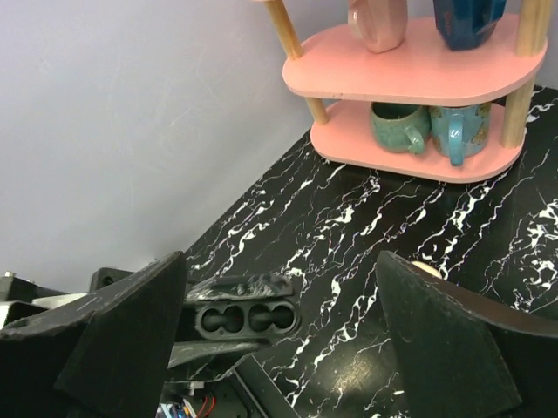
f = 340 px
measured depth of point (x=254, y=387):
535 mm
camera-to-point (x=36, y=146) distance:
531 mm
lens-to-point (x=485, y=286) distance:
478 mm
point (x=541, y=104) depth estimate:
597 mm
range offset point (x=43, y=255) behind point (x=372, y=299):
86 mm
